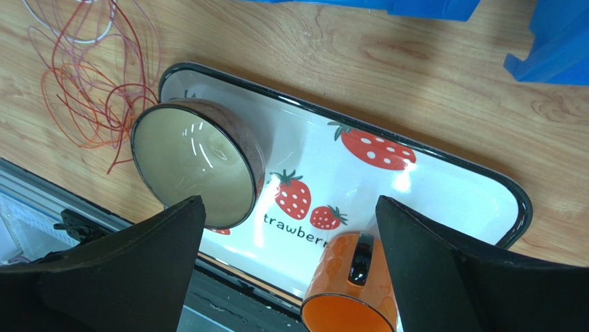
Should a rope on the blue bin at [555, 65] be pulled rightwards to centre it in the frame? No.
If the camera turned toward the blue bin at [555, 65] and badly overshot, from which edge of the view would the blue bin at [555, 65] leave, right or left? Left.
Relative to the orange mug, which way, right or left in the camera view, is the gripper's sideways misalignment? Left.
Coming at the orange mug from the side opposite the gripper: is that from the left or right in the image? Right.
